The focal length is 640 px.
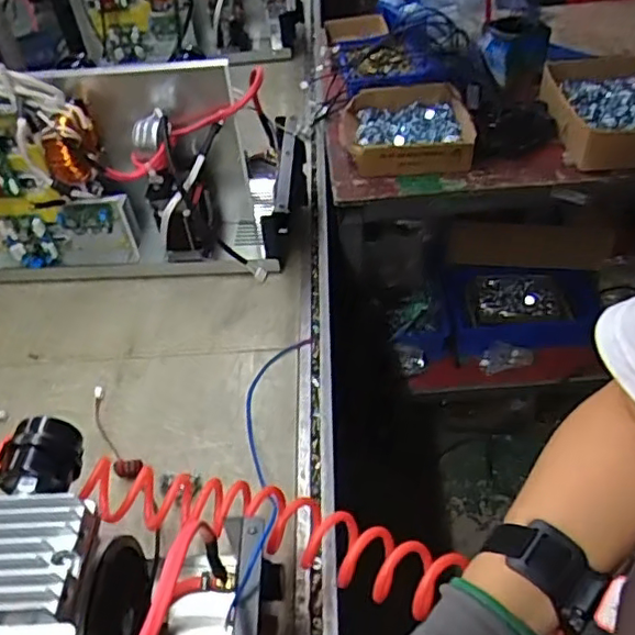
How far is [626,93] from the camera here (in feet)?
3.43

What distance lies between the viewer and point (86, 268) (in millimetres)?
954

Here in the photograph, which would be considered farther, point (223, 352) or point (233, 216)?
point (233, 216)

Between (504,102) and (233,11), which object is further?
(233,11)

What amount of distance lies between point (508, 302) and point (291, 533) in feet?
2.93

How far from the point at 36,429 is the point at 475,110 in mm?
858

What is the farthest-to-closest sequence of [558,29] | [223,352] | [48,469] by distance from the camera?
[558,29] → [223,352] → [48,469]

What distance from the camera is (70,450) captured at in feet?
1.59

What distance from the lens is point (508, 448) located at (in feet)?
4.90

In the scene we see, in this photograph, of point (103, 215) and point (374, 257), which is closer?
point (103, 215)

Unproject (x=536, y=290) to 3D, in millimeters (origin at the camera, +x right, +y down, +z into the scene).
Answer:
(465, -57, 1362)

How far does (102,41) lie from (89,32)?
1.21 inches

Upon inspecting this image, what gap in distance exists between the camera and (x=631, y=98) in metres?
1.04

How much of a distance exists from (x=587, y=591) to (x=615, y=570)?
27 mm

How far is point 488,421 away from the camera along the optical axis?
1.47 meters

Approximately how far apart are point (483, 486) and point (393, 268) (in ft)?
1.74

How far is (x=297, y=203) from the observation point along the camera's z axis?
3.186ft

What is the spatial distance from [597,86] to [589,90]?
0.02 metres

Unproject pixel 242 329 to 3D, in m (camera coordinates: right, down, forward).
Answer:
(-0.100, 0.015, 0.856)

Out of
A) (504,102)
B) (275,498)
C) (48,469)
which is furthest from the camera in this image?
(504,102)

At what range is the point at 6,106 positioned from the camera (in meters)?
0.80

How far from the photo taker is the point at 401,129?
1099mm

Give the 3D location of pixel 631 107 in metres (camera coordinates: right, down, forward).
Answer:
(0.502, -0.336, 1.026)
